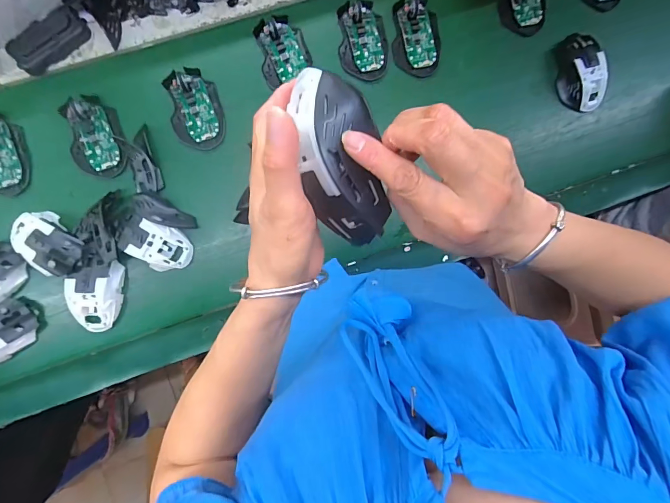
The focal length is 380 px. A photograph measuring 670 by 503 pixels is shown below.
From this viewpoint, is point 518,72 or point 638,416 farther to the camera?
point 518,72

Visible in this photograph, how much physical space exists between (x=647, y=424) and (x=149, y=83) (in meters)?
0.648

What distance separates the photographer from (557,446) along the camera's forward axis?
0.179 metres

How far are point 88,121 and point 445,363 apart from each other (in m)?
0.577

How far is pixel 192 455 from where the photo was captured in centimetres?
30.0

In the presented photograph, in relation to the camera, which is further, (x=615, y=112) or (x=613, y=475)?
(x=615, y=112)

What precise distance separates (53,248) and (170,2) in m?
0.386

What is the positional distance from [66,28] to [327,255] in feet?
1.596

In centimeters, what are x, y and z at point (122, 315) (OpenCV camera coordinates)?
(-31.3, 9.5, 56.6)

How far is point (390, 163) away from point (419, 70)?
44.1cm

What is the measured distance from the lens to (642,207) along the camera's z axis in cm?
74.7

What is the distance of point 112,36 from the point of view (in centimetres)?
54.1

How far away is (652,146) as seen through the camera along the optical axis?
633 millimetres

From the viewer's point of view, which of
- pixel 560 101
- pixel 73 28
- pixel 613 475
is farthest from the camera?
pixel 560 101

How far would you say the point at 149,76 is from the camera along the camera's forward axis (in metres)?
0.559

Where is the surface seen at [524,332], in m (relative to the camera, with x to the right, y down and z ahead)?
(0.116, 0.050, 0.235)

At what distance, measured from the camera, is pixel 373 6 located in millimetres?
582

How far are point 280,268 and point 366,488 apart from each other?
126 millimetres

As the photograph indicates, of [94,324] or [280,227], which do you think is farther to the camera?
[94,324]

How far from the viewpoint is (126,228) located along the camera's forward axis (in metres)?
0.538

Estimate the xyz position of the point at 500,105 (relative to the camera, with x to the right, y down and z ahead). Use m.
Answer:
(0.266, -0.234, 0.616)

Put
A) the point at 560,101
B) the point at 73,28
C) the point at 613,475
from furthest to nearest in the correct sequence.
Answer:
the point at 560,101 → the point at 73,28 → the point at 613,475

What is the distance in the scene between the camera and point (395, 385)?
0.237 metres
